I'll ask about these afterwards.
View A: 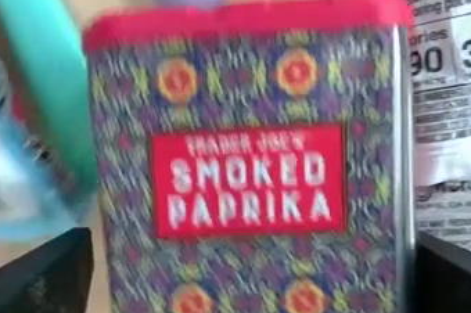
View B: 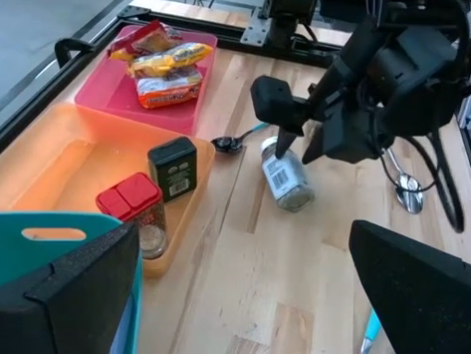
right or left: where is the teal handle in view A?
Left
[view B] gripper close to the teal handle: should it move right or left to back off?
Left
